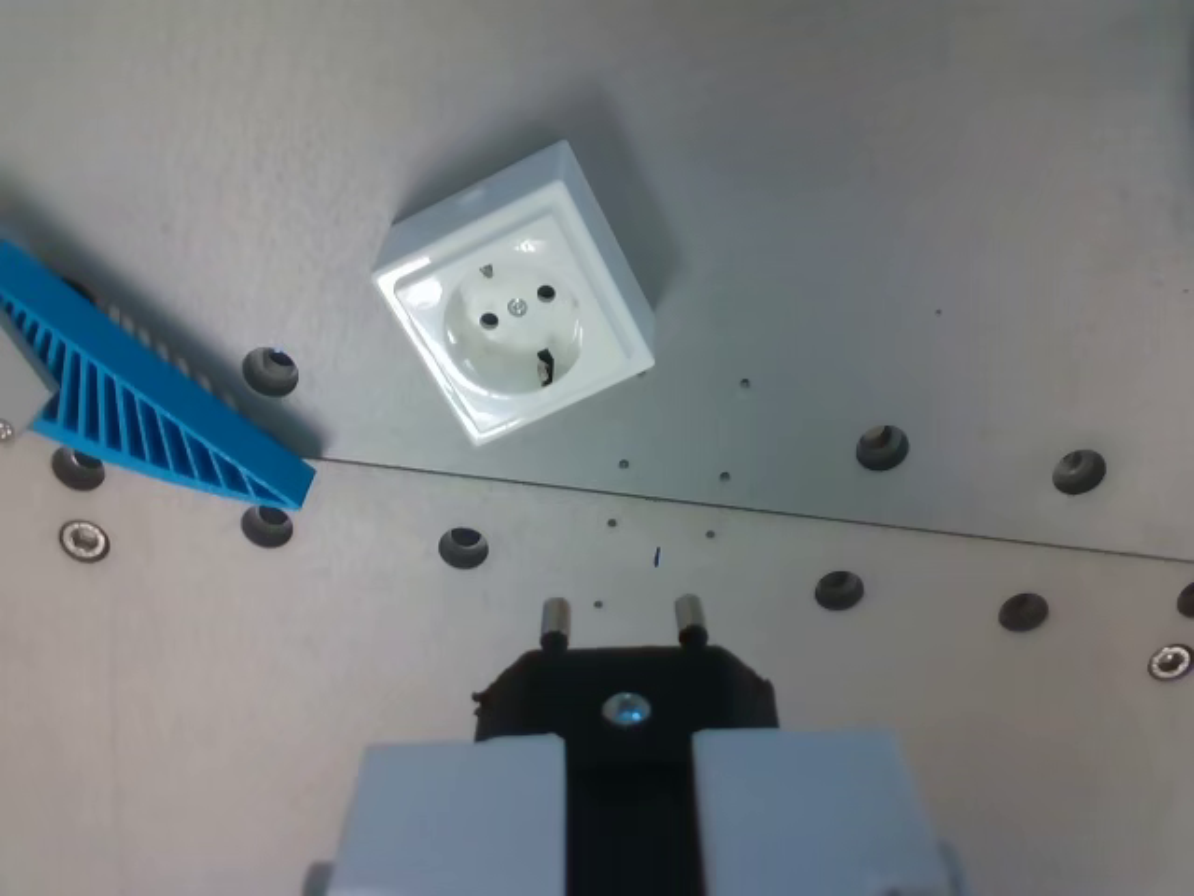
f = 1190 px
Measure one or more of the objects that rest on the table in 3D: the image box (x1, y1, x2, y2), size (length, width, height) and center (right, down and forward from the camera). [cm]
1. white power socket: [373, 142, 655, 444], [5.9, 5.8, 5.1], [-2.1, -4.7, 34.1] cm

